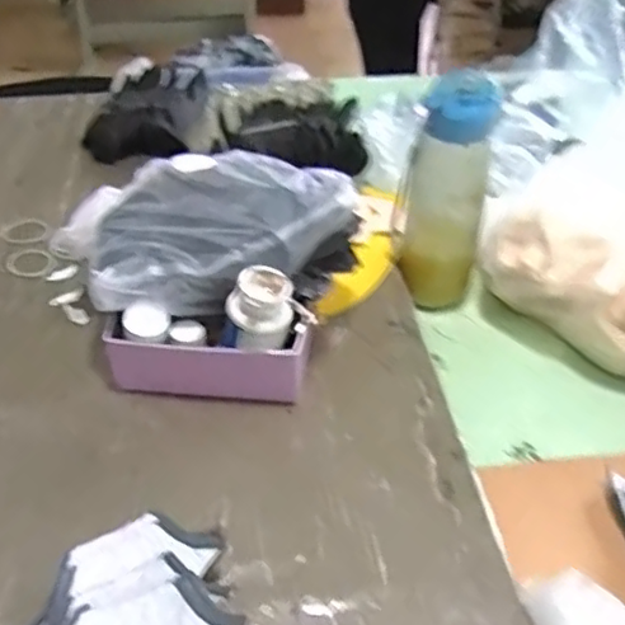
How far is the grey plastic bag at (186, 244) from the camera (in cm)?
65.2
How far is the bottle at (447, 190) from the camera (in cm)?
74.1
